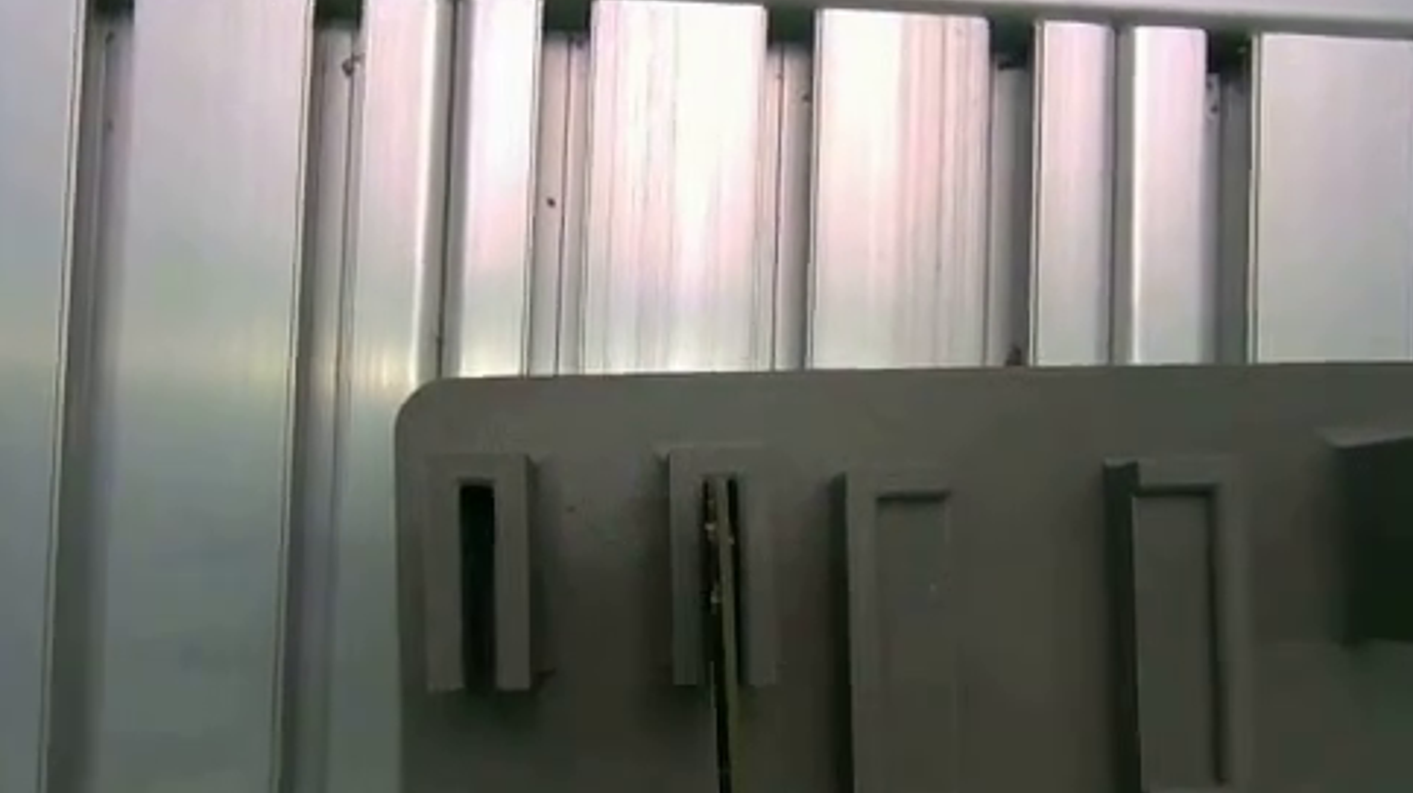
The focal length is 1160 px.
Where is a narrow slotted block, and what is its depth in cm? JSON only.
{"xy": [1180, 542], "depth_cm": 19.0}
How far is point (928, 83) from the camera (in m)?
0.207
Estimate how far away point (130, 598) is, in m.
0.200
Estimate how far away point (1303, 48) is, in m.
0.209
